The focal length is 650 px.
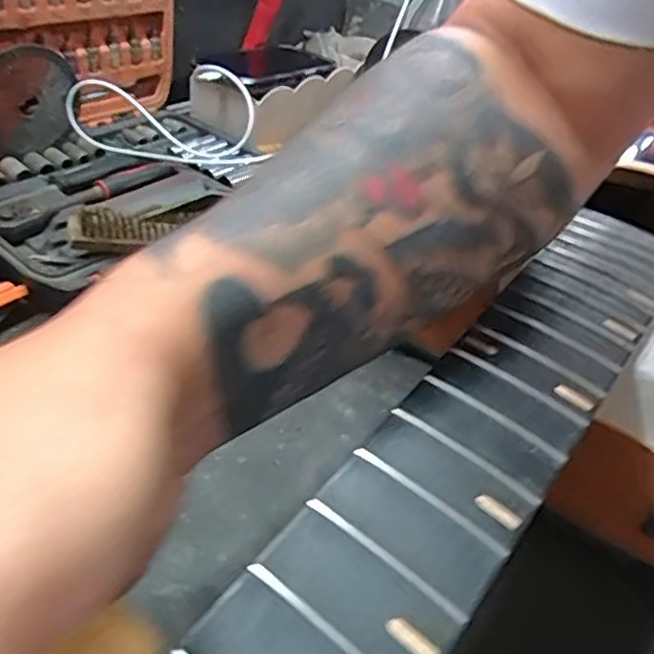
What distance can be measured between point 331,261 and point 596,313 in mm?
144

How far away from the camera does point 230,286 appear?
0.555 feet

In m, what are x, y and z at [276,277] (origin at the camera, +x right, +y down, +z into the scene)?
(-0.014, -0.014, 0.180)

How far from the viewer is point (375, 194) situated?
0.205 m

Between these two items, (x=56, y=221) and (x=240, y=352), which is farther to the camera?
(x=56, y=221)

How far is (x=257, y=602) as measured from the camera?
0.541 feet

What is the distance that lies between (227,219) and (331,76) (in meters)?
0.499

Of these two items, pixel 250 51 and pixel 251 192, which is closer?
pixel 251 192

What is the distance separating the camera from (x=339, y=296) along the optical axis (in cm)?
19.6

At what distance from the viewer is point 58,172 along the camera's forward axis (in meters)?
0.484

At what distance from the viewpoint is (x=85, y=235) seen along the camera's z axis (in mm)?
383

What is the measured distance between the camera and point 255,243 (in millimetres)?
180

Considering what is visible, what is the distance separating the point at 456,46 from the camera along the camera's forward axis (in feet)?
0.800

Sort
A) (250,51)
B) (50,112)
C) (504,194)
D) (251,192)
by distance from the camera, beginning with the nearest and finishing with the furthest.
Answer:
(251,192)
(504,194)
(50,112)
(250,51)

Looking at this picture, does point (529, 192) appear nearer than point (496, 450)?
No

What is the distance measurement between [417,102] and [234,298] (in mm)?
106

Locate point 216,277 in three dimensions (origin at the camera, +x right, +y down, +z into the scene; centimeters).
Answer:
(-2.9, -1.3, 16.7)

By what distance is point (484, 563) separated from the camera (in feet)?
0.603

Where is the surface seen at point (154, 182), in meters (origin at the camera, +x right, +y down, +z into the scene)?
(-0.135, -0.114, 0.495)

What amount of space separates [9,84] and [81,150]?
77mm

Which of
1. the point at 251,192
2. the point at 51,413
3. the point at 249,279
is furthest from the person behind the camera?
the point at 251,192

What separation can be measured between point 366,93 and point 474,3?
7.3cm

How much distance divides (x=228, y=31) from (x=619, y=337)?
51.1cm
